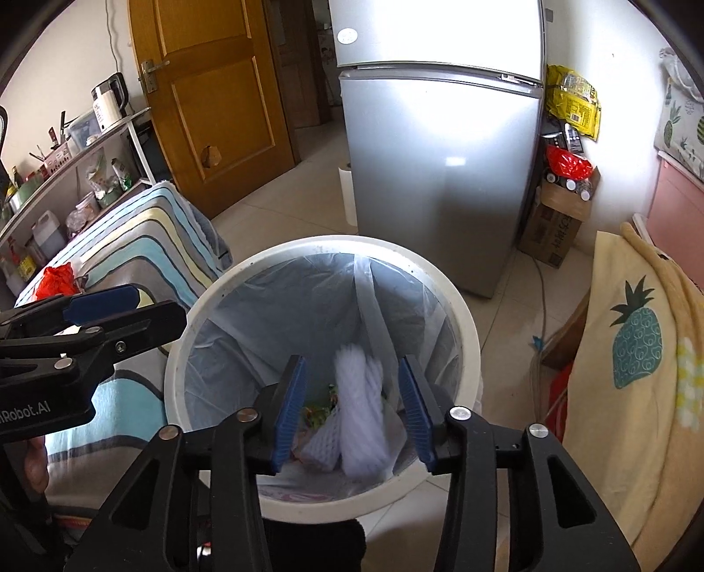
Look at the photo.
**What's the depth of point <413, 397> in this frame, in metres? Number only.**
0.090

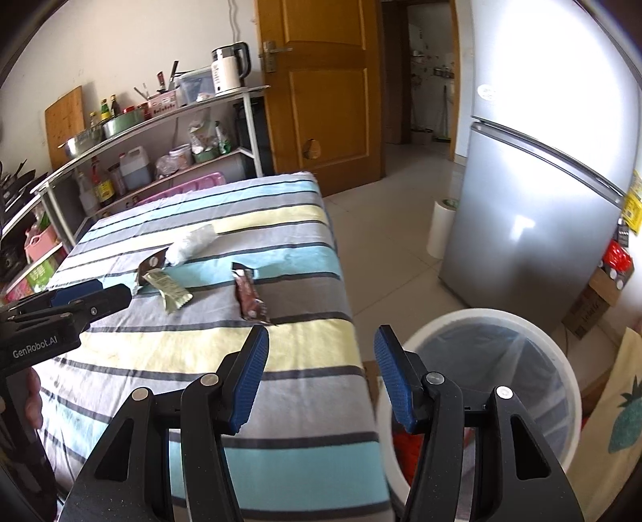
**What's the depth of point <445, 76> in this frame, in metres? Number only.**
2.323

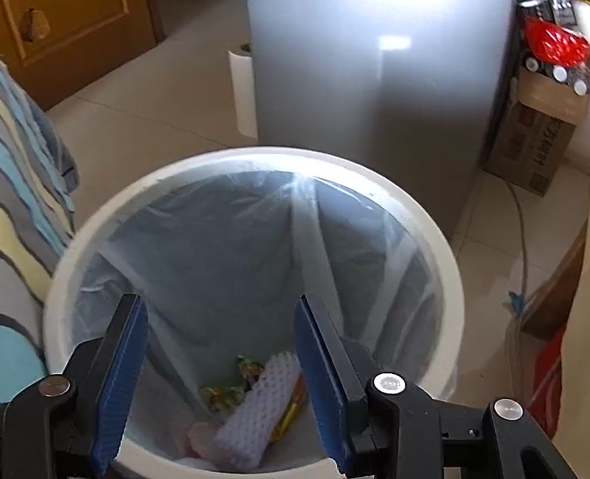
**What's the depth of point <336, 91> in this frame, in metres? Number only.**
0.726

